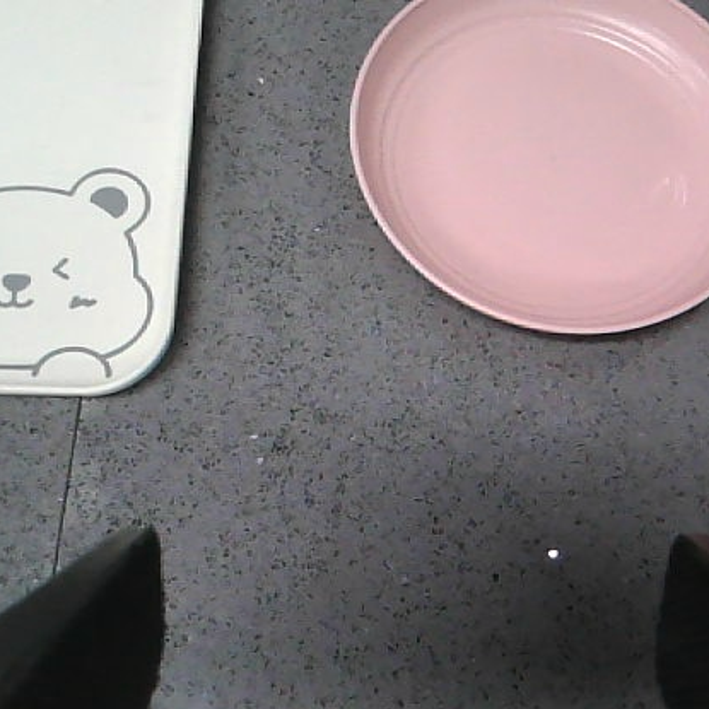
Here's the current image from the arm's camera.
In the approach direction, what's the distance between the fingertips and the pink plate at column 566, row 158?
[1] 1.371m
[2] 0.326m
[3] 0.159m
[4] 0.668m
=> [2] 0.326m
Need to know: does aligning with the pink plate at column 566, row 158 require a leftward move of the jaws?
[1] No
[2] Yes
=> [1] No
